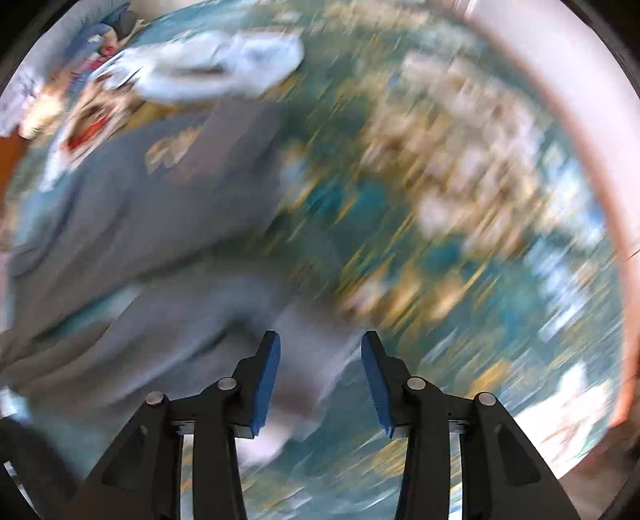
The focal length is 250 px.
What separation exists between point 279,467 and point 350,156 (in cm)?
29.1

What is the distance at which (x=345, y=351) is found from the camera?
0.581 feet

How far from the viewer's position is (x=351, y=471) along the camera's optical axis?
0.15 metres

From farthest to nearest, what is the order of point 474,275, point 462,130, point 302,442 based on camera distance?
1. point 462,130
2. point 474,275
3. point 302,442

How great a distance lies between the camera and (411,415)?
64 millimetres

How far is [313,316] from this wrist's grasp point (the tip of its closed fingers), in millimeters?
55

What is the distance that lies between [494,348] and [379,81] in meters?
0.36

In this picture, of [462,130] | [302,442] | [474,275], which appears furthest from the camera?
[462,130]

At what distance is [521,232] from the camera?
20.6 centimetres

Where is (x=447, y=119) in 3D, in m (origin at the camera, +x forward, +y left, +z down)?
(0.246, -0.171, -0.205)

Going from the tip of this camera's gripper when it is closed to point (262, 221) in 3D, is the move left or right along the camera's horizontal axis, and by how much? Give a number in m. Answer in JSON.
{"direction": "left", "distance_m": 0.049}

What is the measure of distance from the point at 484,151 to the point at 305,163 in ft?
0.76

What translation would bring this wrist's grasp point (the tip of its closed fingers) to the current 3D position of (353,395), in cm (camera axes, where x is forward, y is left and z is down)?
(4.0, -2.6, 5.7)

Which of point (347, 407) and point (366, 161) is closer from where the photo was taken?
point (347, 407)

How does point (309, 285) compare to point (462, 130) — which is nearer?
point (309, 285)

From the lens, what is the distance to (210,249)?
7.70 inches

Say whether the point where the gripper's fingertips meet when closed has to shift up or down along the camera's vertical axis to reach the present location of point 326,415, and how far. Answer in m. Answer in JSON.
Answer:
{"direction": "down", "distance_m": 0.072}

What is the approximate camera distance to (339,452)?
6.19 inches

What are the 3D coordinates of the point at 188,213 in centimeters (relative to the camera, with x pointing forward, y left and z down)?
(19.6, 11.8, -5.5)

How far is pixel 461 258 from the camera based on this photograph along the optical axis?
0.645ft

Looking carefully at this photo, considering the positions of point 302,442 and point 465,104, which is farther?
point 465,104

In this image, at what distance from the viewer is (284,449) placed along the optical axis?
6.20 inches

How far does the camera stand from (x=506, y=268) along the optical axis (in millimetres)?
195

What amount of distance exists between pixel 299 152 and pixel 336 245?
10.6 centimetres

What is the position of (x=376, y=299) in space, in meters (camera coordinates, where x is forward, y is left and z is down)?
(0.188, -0.045, 0.021)

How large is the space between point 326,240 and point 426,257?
0.09m

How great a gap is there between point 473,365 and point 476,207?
0.514ft
